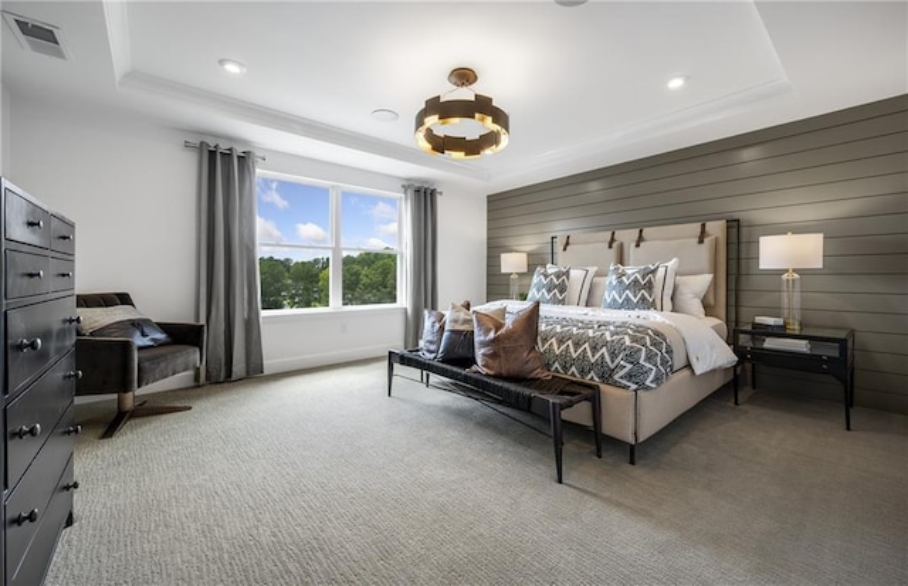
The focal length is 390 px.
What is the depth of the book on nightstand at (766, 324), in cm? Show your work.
Opposite edges: (751, 323), (784, 326)
Physical size ≈ 26.6 cm
Size in pixels = √((784 − 751)² + (326 − 323)²) = 33 px
Depth = focal length × physical size / size in pixels = 390 × 26.6 / 33 = 314.4 cm
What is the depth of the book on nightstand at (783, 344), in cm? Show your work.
Opposite edges: (763, 343), (810, 347)
Physical size ≈ 36.1 cm
Size in pixels = √((810 − 763)² + (347 − 343)²) = 47 px
Depth = focal length × physical size / size in pixels = 390 × 36.1 / 47 = 299.6 cm
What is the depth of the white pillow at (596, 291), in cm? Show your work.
Opposite edges: (600, 276), (593, 307)
Physical size ≈ 34.2 cm
Size in pixels = √((600 − 593)² + (307 − 276)²) = 32 px
Depth = focal length × physical size / size in pixels = 390 × 34.2 / 32 = 416.8 cm
